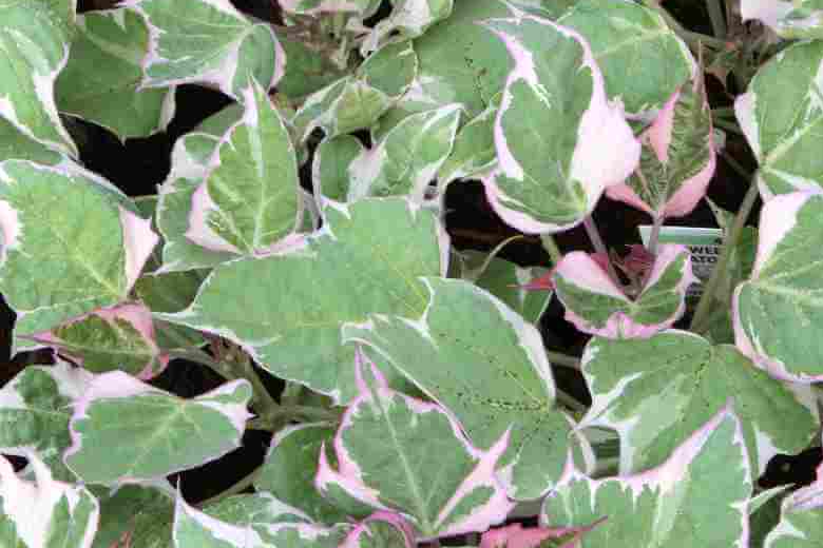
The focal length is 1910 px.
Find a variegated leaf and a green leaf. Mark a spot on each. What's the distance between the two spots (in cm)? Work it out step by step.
Variegated leaf: pixel (410, 463), depth: about 63.0 cm
Green leaf: pixel (310, 295), depth: about 67.0 cm
Difference in the image plane: about 6.4 cm
Depth difference = 67.0 - 63.0 = 4.0 cm
Distance = sqrt(difference in the image plane^2 + depth difference^2) = sqrt(6.4^2 + 4.0^2) = 7.5 cm
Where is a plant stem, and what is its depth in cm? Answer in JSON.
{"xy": [723, 258], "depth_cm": 71.2}
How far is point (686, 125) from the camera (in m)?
0.700
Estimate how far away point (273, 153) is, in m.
0.688
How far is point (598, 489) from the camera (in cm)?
63.5
